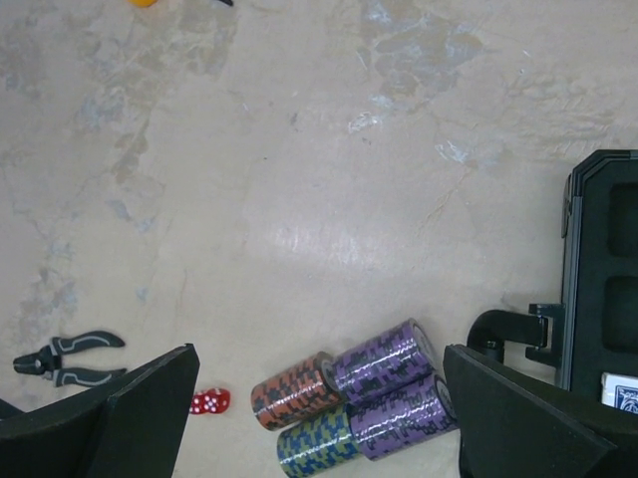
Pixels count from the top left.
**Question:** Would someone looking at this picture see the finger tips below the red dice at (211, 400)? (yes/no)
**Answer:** No.

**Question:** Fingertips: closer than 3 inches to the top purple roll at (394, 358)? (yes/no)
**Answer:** no

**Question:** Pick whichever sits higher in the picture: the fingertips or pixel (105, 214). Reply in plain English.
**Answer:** In the picture, pixel (105, 214) appears higher than the fingertips.

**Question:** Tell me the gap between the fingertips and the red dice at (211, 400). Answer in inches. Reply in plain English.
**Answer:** 10.9 inches.

